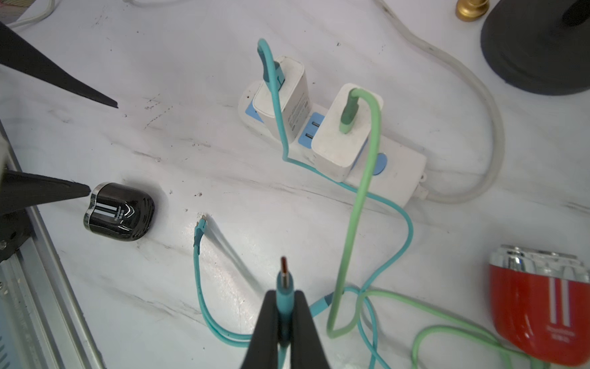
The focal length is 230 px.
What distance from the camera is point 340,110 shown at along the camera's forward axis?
0.516ft

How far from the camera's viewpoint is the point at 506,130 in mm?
218

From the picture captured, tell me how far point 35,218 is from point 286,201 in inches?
13.78

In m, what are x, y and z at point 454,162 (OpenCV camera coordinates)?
(0.150, -0.019, 0.220)

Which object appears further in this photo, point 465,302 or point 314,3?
point 314,3

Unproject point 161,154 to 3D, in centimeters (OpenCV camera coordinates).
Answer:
(-16.9, -3.5, 27.4)

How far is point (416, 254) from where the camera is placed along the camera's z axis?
8.33 inches

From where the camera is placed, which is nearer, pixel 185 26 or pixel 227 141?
pixel 227 141

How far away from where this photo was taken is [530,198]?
0.676ft

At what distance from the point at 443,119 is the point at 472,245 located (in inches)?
4.42

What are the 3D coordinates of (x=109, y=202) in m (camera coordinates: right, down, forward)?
(-0.204, 0.018, 0.235)

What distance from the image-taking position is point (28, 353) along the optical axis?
25.7 centimetres

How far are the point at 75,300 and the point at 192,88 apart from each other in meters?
0.28

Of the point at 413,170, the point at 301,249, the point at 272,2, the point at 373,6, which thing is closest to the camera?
the point at 413,170

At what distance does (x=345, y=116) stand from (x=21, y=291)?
17.29 inches

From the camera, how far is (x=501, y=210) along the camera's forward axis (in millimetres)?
207

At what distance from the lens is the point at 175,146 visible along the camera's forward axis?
10.72 inches

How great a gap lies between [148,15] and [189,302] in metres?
0.38

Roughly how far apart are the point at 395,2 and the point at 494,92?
0.14 m

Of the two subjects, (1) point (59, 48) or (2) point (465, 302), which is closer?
(2) point (465, 302)

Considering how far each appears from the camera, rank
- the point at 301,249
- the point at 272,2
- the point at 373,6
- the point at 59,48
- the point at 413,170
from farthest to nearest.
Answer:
1. the point at 59,48
2. the point at 272,2
3. the point at 373,6
4. the point at 301,249
5. the point at 413,170

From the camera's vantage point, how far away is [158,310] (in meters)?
0.24

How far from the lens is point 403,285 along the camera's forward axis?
0.21m
